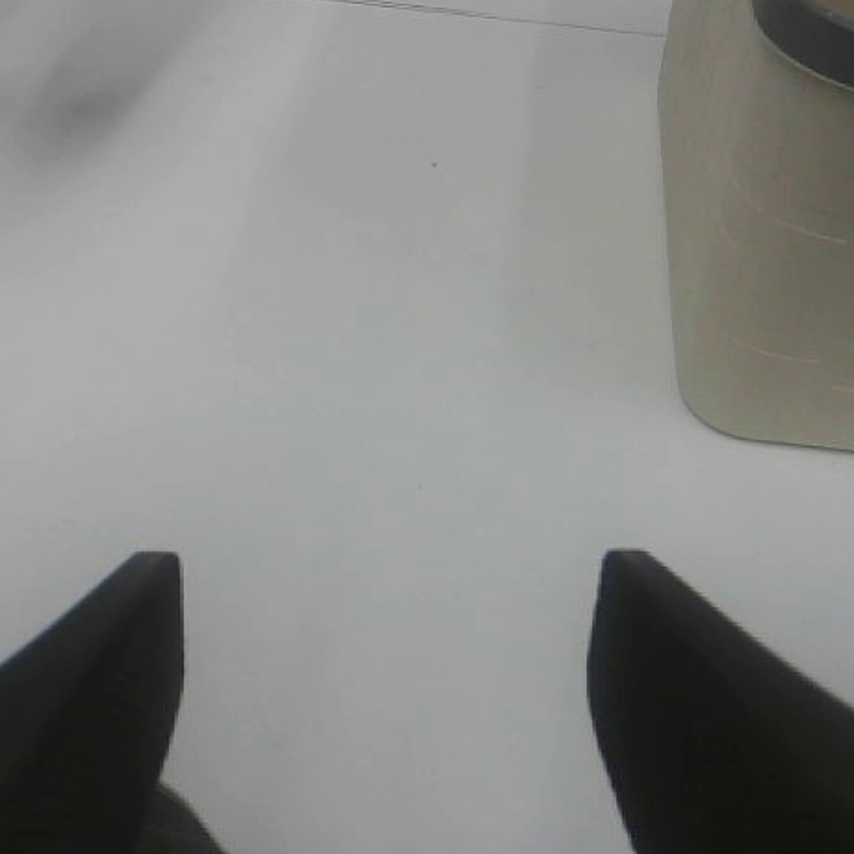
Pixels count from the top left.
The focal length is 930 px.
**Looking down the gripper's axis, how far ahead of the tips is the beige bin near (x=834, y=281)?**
23.7cm

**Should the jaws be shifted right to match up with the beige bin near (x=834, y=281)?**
yes

